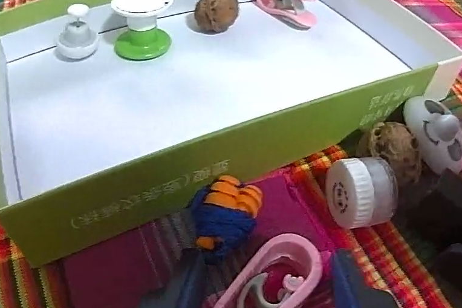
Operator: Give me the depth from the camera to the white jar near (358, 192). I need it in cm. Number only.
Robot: 12.8
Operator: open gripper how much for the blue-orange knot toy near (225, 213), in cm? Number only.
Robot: 3.0
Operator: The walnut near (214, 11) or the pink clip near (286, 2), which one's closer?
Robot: walnut
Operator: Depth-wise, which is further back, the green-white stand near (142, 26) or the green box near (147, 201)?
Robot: green-white stand
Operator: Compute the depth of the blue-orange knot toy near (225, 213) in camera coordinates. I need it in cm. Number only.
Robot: 12.5
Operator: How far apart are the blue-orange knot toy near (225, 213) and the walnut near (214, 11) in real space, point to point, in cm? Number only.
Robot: 13.5
